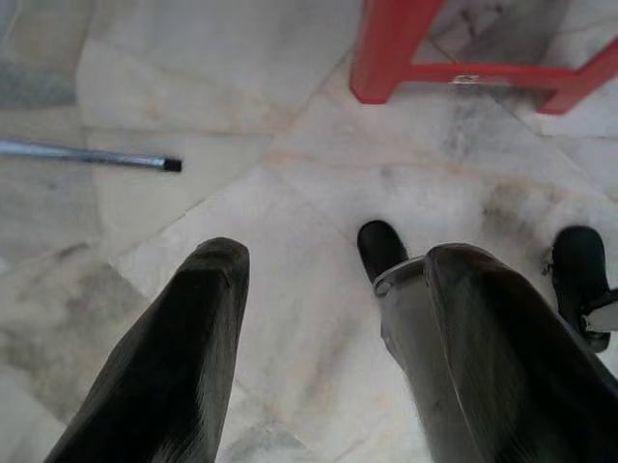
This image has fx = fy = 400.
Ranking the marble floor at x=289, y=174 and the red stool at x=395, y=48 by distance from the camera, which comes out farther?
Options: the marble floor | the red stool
the marble floor
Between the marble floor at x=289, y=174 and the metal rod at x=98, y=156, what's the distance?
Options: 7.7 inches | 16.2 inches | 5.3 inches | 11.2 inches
11.2 inches
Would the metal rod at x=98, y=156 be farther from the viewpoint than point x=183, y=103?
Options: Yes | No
No
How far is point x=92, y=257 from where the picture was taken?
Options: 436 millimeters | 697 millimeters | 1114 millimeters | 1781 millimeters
697 millimeters
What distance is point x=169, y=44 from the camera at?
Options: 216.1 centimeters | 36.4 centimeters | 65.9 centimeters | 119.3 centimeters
65.9 centimeters
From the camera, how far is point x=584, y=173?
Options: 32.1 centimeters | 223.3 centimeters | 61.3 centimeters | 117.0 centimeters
61.3 centimeters
